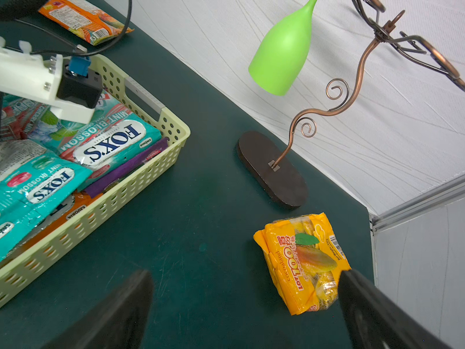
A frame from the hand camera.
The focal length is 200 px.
The yellow packet @ [301, 260] sits 29.3 centimetres from the gripper's fingertips.
